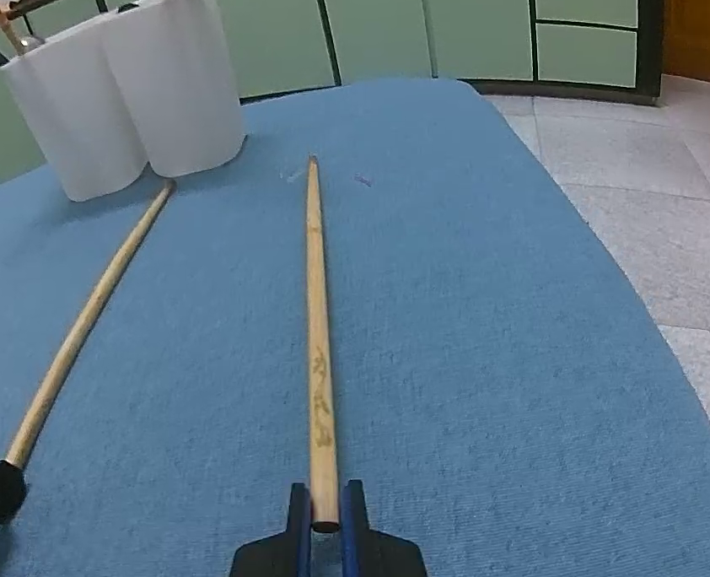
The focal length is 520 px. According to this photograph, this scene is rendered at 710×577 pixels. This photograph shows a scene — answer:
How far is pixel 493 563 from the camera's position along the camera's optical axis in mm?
115

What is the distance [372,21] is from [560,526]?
6.222 feet

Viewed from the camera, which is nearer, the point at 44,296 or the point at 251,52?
the point at 44,296

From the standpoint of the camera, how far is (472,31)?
1643mm

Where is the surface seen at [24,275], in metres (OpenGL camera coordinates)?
(-0.206, 0.015, -0.278)

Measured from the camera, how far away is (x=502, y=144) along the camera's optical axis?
0.976ft

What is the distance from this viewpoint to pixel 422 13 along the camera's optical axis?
164.2 centimetres

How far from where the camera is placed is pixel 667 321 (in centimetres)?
82.8

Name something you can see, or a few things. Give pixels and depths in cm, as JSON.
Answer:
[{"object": "white holder", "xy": [115, 106], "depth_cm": 30.6}, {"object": "blue mat", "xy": [493, 381], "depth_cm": 16.2}, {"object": "plain chopstick", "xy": [88, 322], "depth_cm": 22.1}, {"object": "patterned chopstick", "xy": [320, 339], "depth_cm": 17.3}]

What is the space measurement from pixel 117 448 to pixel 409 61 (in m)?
1.871

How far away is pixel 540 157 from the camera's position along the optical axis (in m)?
1.351

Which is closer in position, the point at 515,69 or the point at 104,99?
the point at 104,99

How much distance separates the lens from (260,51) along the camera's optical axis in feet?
6.144

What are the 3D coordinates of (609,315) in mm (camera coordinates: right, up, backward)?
(95, -8, -177)

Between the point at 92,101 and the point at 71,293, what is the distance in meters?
0.138

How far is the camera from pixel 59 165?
320mm

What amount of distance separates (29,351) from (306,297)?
0.143 meters

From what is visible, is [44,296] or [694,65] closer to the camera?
[44,296]
